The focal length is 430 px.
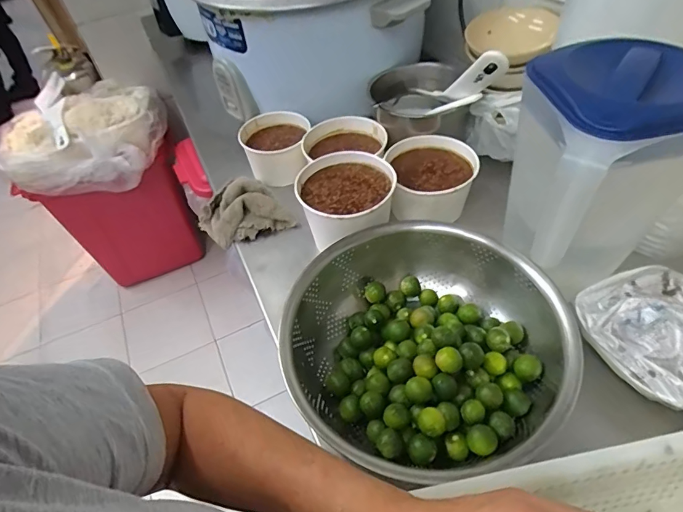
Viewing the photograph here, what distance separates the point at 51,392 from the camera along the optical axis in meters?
0.241

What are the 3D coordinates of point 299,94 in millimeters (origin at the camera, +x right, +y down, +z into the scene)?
(-100, -380, 1007)

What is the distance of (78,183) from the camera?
53.67 inches

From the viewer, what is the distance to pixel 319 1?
0.651 metres

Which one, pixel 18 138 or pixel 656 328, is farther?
pixel 18 138

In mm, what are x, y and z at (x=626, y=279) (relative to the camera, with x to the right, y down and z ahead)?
(338, 27, 507)

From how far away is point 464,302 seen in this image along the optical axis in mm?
540

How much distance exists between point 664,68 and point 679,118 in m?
0.065

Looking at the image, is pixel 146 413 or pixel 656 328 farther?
pixel 656 328

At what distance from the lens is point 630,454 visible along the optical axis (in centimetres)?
33.3

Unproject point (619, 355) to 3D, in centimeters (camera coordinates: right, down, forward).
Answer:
(29.1, 10.4, 44.7)

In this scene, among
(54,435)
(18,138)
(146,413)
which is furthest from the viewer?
(18,138)

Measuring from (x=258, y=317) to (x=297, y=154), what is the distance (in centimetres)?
103.7

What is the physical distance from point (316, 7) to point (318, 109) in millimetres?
434

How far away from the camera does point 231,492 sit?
1.005ft

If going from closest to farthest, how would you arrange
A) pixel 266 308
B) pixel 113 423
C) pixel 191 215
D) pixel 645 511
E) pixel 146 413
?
pixel 113 423 < pixel 146 413 < pixel 645 511 < pixel 266 308 < pixel 191 215

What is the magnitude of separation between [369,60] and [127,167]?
0.865 metres

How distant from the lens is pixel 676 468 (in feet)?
1.163

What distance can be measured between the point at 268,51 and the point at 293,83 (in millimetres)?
173

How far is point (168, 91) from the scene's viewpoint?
5.747ft

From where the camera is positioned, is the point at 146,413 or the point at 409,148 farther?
the point at 409,148

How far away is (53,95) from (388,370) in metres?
1.705

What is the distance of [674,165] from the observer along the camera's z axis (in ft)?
1.209
